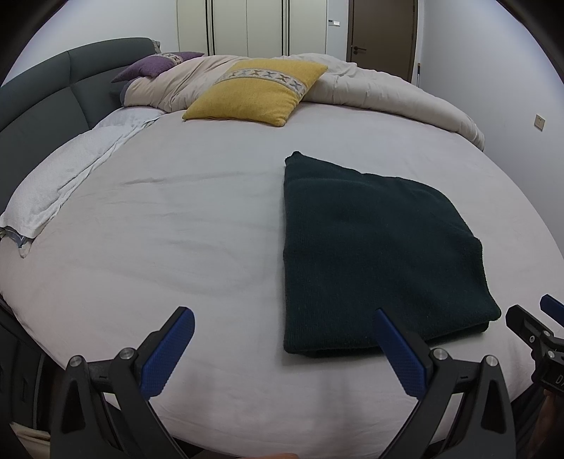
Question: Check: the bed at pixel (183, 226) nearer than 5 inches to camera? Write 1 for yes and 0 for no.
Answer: 0

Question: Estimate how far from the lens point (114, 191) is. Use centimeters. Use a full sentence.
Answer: From where the picture was taken, point (114, 191) is about 36.3 centimeters away.

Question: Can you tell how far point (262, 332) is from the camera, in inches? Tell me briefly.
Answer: Point (262, 332) has a depth from the camera of 7.1 inches.

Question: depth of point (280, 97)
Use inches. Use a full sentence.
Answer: Relative to the camera, point (280, 97) sits at a depth of 21.6 inches.

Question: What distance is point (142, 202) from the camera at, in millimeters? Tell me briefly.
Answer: From the lens, point (142, 202) is about 322 millimeters away.

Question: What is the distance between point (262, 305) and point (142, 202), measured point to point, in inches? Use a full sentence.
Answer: A string stretched from point (262, 305) to point (142, 202) would measure 11.6 inches.

